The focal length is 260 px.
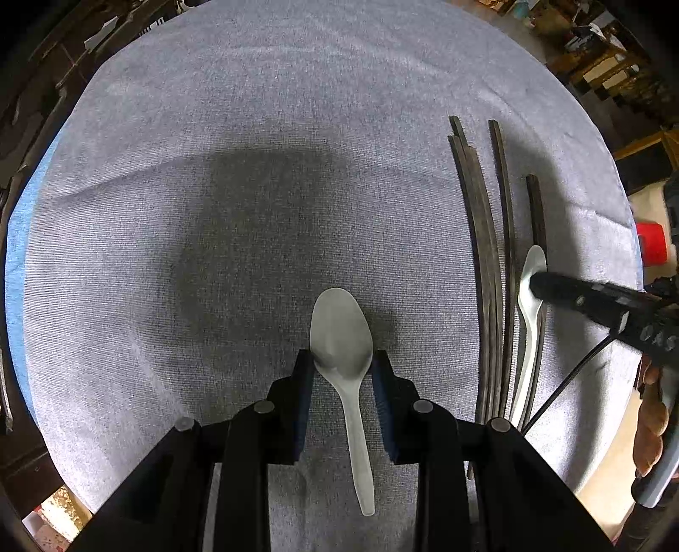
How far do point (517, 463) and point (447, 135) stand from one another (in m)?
0.197

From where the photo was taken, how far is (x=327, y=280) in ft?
0.443

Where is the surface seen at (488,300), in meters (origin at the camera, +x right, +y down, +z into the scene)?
(0.099, 0.006, 0.149)

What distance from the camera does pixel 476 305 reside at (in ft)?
0.485

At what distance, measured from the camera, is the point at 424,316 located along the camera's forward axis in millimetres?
142

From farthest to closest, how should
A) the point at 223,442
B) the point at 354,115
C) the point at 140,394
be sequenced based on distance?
1. the point at 354,115
2. the point at 140,394
3. the point at 223,442

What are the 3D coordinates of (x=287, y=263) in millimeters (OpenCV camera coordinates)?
(-25, -14, 132)

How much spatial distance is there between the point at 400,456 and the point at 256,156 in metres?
0.160

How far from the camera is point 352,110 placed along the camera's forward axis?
143mm

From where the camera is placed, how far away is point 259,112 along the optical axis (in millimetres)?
134

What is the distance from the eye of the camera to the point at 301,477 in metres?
0.126

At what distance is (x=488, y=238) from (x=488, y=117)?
0.125m

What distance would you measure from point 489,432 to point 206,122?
0.214 meters

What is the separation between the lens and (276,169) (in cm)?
13.4

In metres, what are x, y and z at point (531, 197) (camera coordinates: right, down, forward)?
(0.164, -0.080, 0.162)

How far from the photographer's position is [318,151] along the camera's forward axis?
138 mm

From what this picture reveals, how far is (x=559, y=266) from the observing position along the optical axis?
165 millimetres

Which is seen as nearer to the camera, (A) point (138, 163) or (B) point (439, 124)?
(A) point (138, 163)

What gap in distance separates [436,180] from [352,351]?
0.119 metres

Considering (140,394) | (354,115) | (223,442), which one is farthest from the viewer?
(354,115)

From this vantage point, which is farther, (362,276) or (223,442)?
(362,276)

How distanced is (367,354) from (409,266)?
0.180ft
